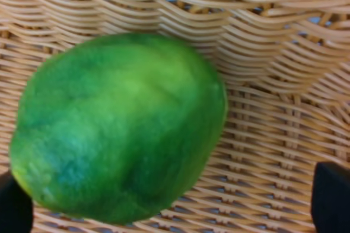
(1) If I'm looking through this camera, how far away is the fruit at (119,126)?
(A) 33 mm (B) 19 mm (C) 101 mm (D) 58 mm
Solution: (C) 101 mm
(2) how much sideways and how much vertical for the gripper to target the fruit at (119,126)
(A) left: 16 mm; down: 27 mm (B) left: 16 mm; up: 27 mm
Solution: (B) left: 16 mm; up: 27 mm
